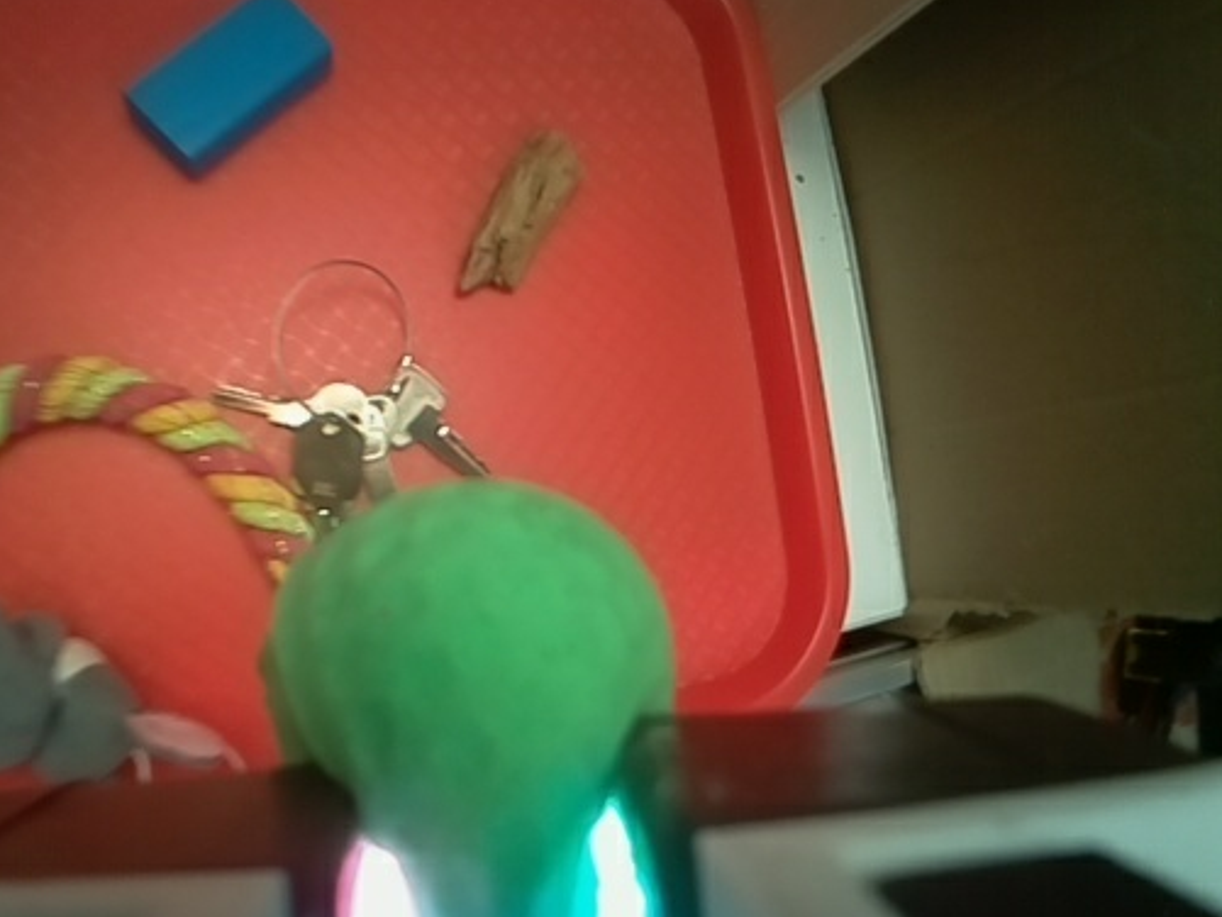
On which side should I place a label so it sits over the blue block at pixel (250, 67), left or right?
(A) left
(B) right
A
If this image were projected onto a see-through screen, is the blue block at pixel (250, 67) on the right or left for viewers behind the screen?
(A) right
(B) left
A
